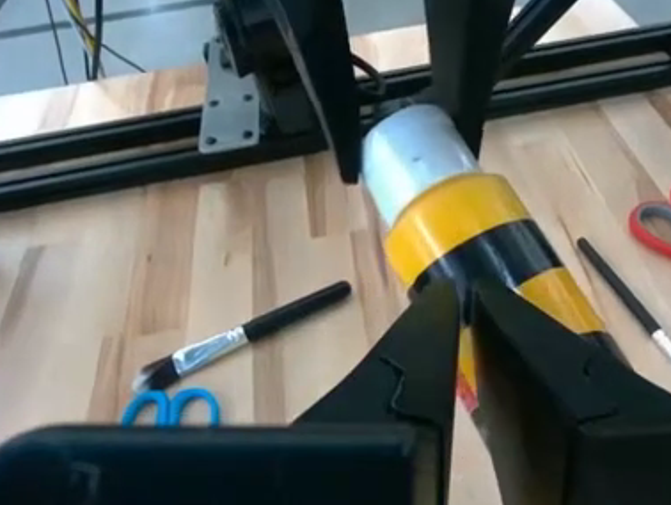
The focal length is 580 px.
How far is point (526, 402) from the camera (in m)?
0.073
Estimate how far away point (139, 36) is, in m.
2.374
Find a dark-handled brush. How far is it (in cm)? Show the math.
Position in the image: (176, 365)
Edge pixels: (133, 388), (345, 281)
Span in pixels = √((345 − 133)² + (388 − 281)²) = 237 px
Physical span ≈ 14.4 cm
Depth = focal length × physical span ÷ span in pixels = 580 × 14.4 ÷ 237 = 35.2 cm
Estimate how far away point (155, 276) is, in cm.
41.4
